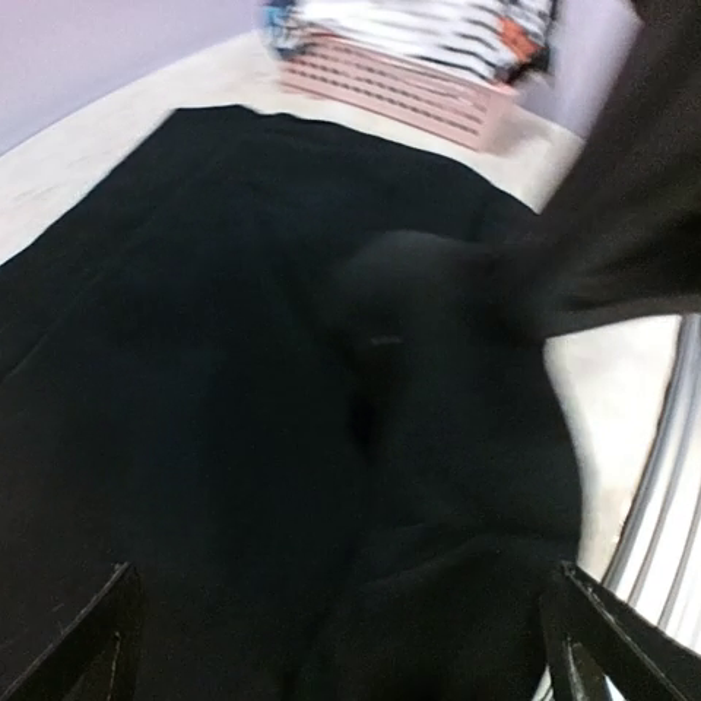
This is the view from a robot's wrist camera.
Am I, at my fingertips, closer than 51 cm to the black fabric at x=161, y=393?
yes
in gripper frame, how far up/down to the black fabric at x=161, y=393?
down: 6.9 cm
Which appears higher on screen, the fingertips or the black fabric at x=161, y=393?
the black fabric at x=161, y=393
